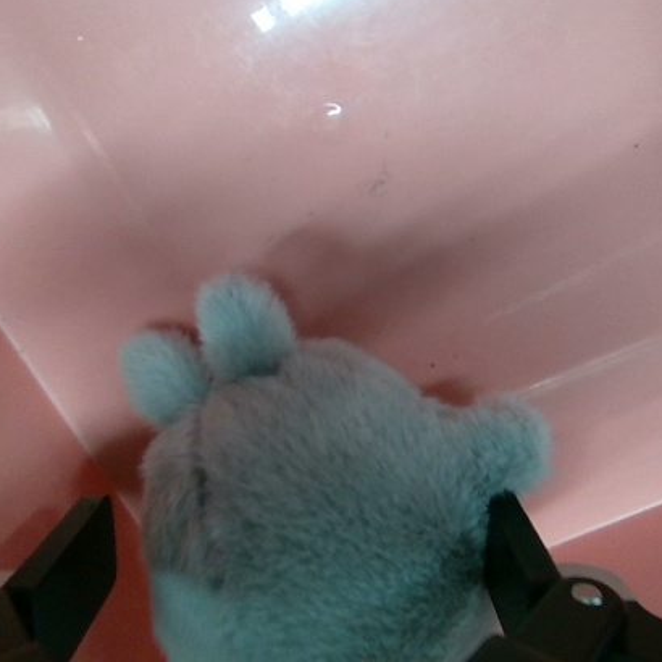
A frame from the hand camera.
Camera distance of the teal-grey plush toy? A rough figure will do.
5 inches
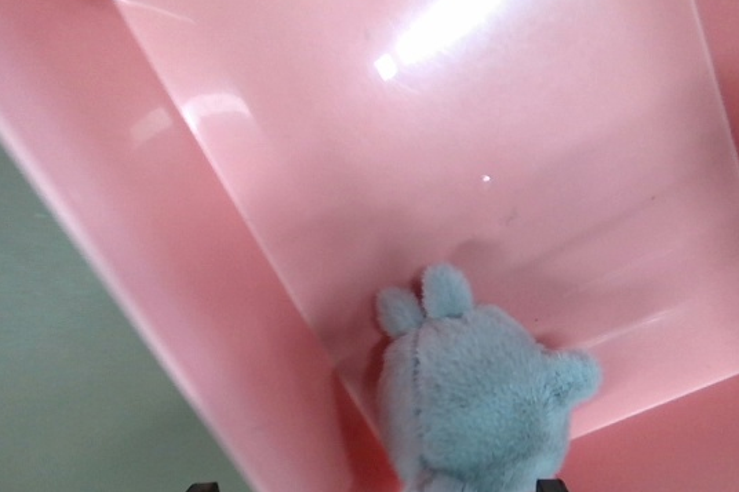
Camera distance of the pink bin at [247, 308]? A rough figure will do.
9 inches
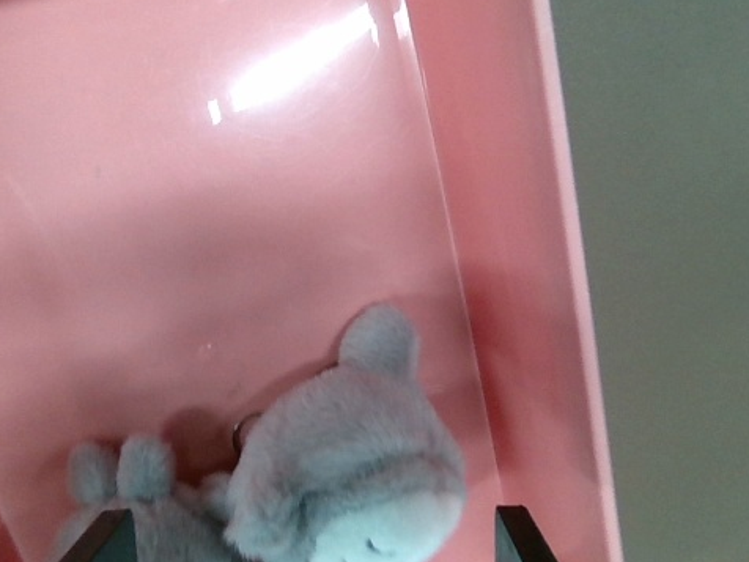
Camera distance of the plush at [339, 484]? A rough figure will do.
8 inches
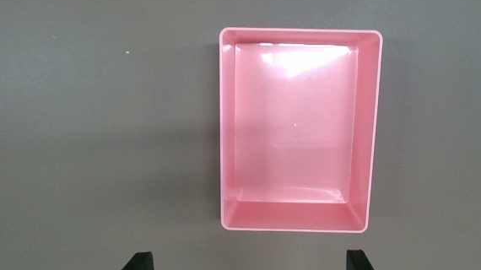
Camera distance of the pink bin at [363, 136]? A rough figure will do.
22 inches
